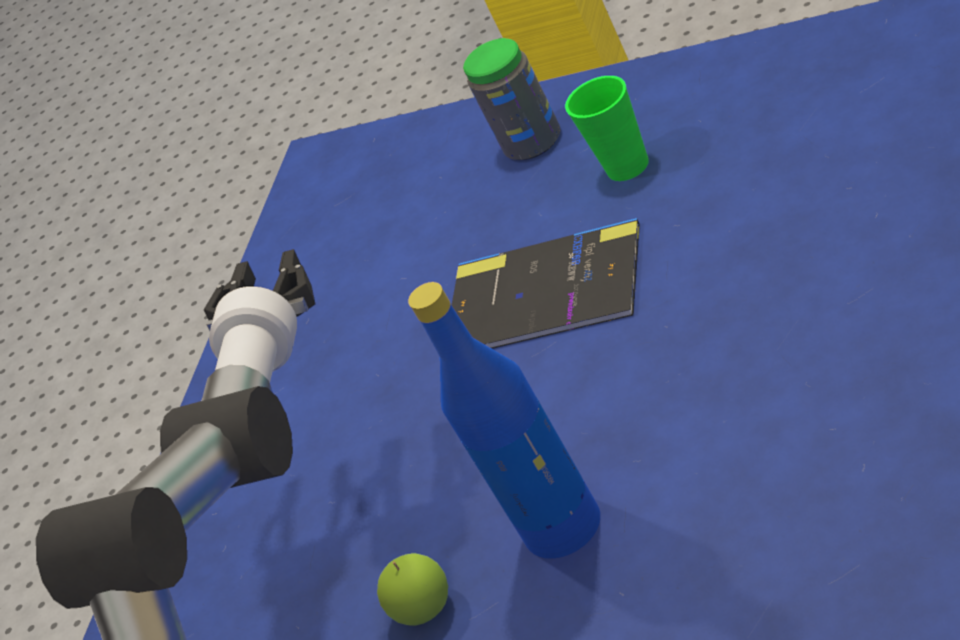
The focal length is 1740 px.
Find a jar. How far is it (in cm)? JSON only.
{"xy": [511, 99], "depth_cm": 198.5}
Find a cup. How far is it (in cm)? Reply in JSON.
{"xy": [609, 126], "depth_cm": 188.1}
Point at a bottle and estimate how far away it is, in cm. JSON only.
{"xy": [507, 434], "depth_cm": 147.1}
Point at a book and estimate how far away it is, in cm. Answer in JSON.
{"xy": [549, 286], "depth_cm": 184.3}
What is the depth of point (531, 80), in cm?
199.4
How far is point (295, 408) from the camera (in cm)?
188.8
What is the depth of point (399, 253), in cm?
201.7
